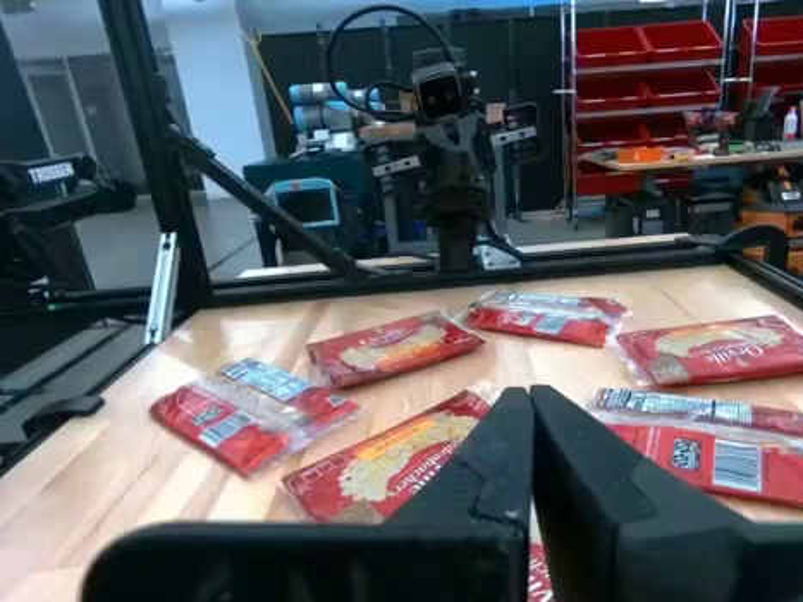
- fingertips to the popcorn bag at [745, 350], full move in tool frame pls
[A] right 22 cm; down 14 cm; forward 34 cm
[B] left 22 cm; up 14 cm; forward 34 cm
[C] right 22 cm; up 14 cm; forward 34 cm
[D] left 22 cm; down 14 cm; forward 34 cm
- [A]
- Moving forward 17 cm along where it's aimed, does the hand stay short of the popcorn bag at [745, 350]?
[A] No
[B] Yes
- [B]
